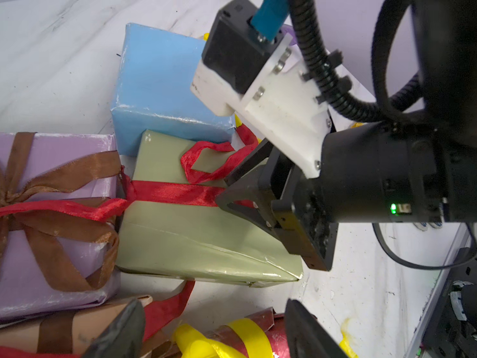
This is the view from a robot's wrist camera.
How much farther forward along the tool axis is the olive green box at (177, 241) than the fingertips?
Answer: roughly 89 millimetres
what's the side-to-side gap from the fingers to the red ribbon at (162, 311)
Answer: 48 millimetres left
If the gripper moves 100 millimetres in the direction it points, is it still short of the red ribbon at (162, 311), or not? Answer yes or no.
Answer: no
